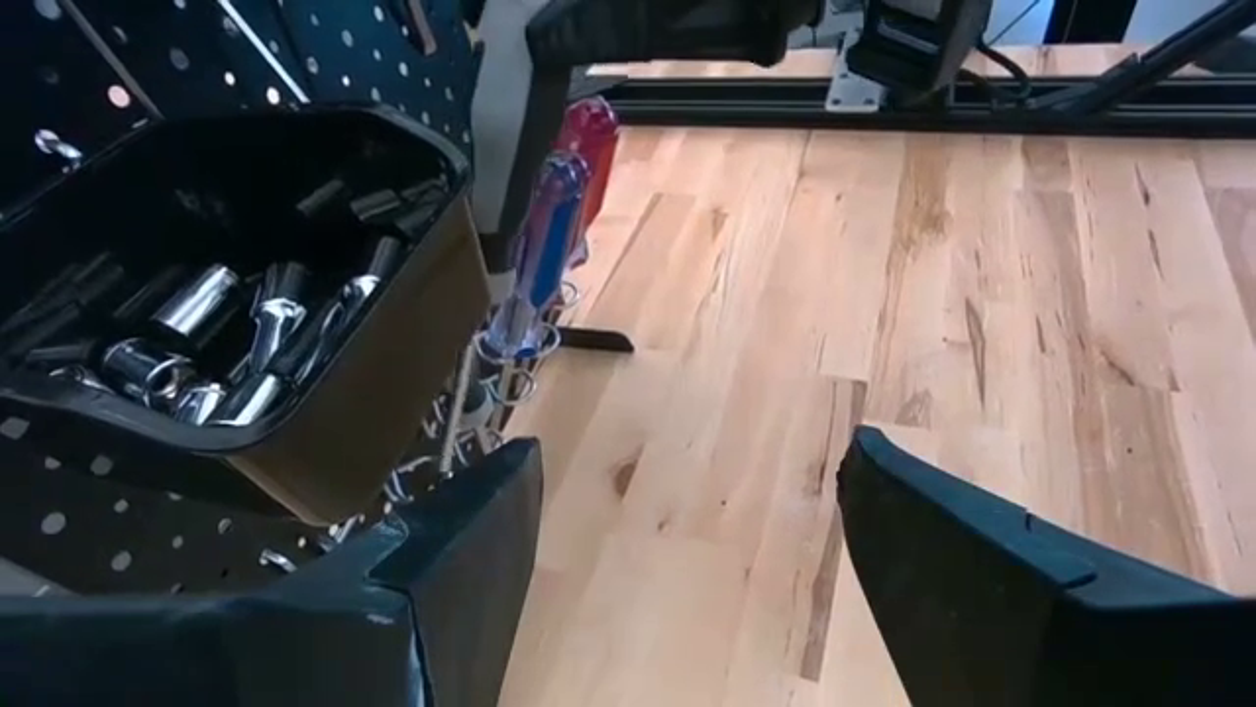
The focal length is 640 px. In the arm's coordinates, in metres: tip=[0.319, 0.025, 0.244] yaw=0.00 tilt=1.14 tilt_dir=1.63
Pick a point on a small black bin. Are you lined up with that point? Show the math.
Small black bin: at (236, 256)
Spot straight below the gripper: below the image
Offset right in the image ≈ -0.141 m
Offset up in the image ≈ 0.104 m
Image right, in the arm's axes = (cos(yaw), sin(yaw)) = (cos(0.00), sin(0.00)) = (1.000, 0.000)
Image up, in the arm's axes = (-sin(yaw), cos(yaw)) = (0.000, 1.000)
Move = offset right × image right + offset up × image up = -0.141 × (1.000, 0.000) + 0.104 × (0.000, 1.000) = (-0.141, 0.104) m
Target = tip + move = (0.319, 0.025) + (-0.141, 0.104) = (0.178, 0.129) m
Length of the move = √((-0.141)² + 0.104²) = 0.175 m
Lined up (within 0.02 m)? 0.175 ≥ 0.02, so no
